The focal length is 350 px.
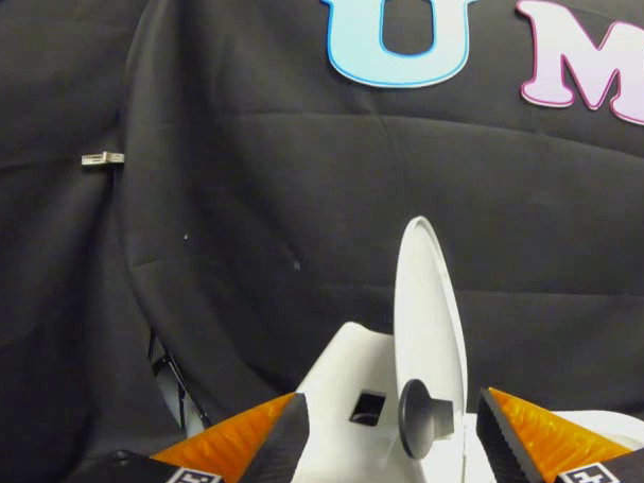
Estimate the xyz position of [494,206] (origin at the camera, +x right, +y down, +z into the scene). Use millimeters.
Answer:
(344, -86, 636)

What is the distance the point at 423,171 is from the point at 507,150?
181 mm

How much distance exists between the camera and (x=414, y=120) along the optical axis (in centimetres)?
63.7

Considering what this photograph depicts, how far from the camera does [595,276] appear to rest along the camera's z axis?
60.3cm

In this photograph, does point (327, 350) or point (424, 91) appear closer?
point (327, 350)

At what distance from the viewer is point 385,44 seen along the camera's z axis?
1.991 ft

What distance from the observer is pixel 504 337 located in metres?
0.694

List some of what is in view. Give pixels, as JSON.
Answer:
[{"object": "dark round knob", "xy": [421, 417]}]

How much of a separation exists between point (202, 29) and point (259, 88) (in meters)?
0.294

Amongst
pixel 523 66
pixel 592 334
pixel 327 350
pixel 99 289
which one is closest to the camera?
pixel 327 350

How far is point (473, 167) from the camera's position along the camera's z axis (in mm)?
631

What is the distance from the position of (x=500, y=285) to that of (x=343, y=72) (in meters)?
0.617

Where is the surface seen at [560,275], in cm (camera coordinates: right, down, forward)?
(51.6, 8.1, 62.7)

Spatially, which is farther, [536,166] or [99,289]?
[99,289]

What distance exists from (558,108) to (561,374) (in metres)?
0.753

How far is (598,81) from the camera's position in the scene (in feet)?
1.617

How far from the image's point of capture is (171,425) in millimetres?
1001

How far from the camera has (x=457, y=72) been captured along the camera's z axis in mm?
589
